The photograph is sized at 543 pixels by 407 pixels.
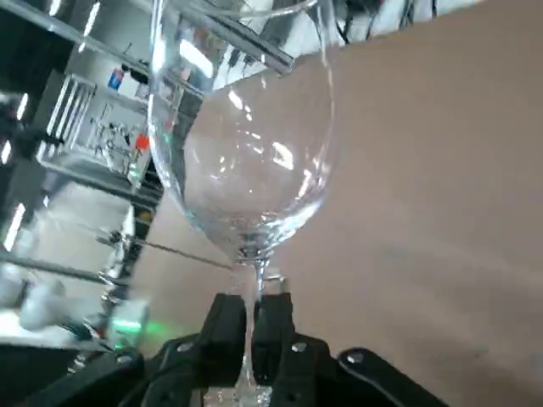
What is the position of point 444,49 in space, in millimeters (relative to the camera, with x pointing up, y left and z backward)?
(184, -199, -380)

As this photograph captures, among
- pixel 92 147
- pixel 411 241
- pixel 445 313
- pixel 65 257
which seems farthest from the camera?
pixel 92 147

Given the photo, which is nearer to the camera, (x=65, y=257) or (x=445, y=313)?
(x=445, y=313)

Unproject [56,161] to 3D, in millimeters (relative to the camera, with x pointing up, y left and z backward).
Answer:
(669, 3201, -4782)

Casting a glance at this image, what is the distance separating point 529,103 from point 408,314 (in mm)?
215

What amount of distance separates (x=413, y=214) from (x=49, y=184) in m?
5.630

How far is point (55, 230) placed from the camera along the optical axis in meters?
4.056

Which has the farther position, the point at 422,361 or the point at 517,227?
the point at 422,361

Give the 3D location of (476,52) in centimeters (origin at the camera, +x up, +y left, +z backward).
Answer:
(16.1, -21.2, -34.0)

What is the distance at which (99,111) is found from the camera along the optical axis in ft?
16.003

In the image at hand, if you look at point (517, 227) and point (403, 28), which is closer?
point (517, 227)

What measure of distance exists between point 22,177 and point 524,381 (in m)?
5.601

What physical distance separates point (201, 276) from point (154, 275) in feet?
2.085

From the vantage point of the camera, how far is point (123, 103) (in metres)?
4.984

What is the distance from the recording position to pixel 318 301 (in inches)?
17.14

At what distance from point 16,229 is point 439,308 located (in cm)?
497.5

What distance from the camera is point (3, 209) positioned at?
159.56 inches

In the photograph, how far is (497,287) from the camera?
0.256 metres

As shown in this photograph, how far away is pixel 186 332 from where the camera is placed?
2.729 ft

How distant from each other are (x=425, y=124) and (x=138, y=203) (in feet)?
15.416

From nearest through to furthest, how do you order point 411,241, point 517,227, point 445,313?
point 517,227, point 445,313, point 411,241

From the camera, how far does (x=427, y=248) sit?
32.1cm

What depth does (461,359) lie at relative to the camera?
0.262 m
